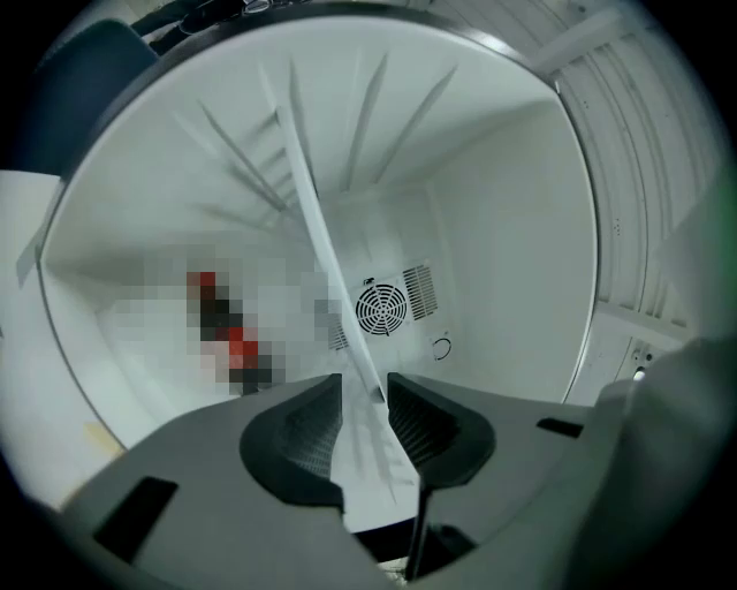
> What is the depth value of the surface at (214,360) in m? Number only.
0.173
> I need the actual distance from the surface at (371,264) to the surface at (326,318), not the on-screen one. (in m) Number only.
0.105
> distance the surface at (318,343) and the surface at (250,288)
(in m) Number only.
0.130
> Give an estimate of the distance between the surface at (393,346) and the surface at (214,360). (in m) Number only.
0.264
